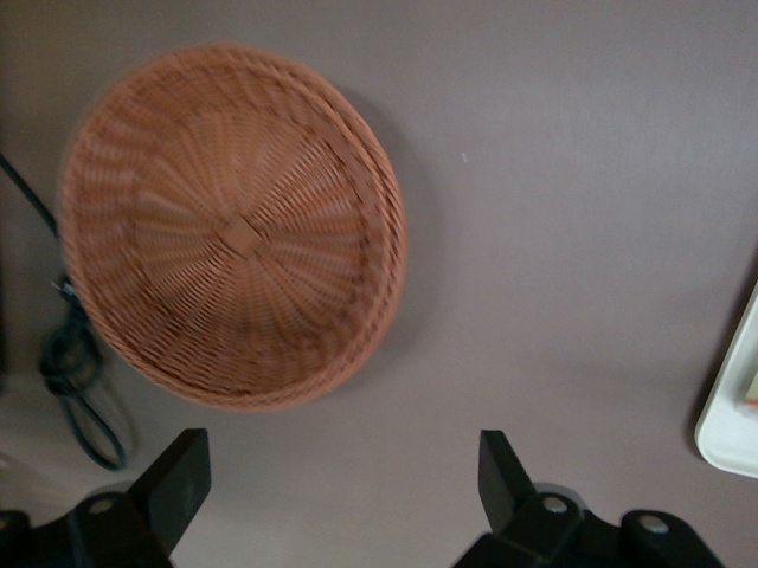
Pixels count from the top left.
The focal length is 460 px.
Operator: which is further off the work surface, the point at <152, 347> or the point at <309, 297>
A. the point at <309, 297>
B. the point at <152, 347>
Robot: B
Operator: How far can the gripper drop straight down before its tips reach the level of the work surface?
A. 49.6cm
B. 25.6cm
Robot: B
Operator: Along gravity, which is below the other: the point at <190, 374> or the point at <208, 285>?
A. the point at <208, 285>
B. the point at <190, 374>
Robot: A
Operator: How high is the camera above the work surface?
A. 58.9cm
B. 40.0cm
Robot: B
